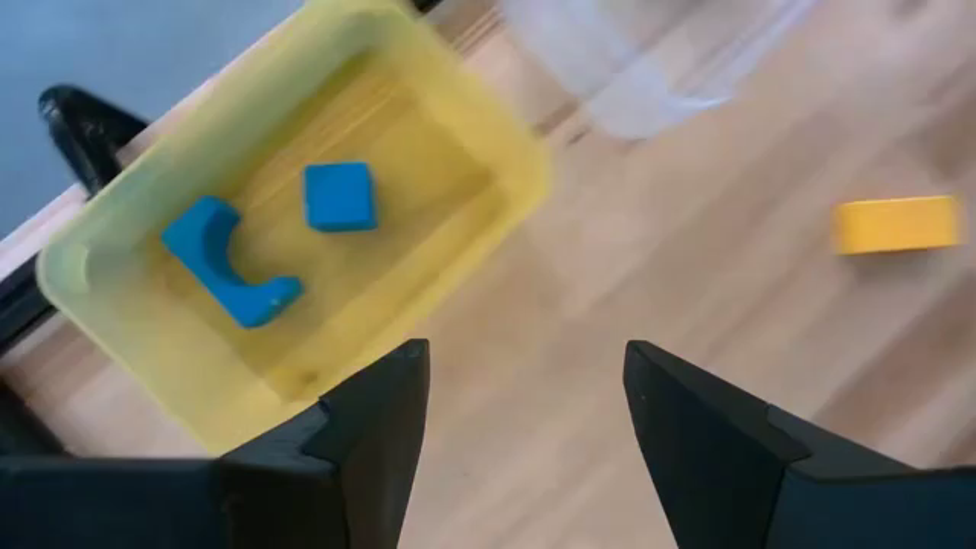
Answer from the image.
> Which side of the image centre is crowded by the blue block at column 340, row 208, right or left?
Left
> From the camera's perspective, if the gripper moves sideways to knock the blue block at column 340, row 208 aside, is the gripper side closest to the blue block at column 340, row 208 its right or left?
Left
